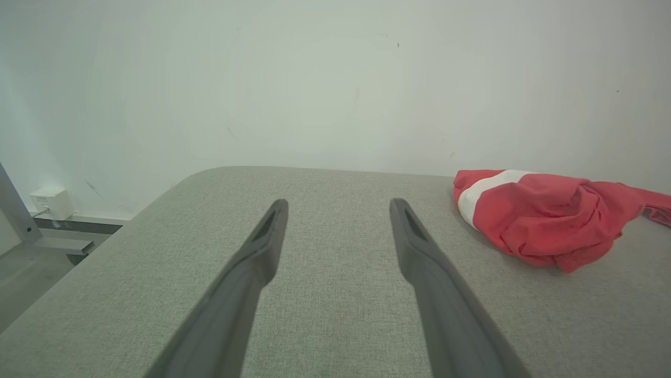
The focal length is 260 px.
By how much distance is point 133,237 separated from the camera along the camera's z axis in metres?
0.320

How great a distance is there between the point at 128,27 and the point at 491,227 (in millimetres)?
829

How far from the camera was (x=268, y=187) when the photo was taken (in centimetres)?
42.9

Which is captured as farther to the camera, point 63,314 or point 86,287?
point 86,287

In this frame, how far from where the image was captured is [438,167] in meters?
0.679

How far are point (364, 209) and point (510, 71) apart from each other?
0.521 meters

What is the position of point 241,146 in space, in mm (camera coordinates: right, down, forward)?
(-245, -140, 668)

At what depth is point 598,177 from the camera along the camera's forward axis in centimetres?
67.3

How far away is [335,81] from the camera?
596 mm

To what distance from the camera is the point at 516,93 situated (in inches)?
23.31

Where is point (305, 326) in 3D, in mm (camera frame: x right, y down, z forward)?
(-26, 111, 220)

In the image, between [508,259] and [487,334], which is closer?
[487,334]

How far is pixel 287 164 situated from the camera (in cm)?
68.4

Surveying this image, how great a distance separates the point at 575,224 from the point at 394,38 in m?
0.504

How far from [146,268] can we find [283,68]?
0.500 meters

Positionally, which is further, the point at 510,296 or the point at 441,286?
the point at 510,296

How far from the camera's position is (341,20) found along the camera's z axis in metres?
0.543

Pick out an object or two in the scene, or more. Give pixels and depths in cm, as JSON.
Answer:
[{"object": "small white box", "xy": [51, 203], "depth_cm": 73.5}]
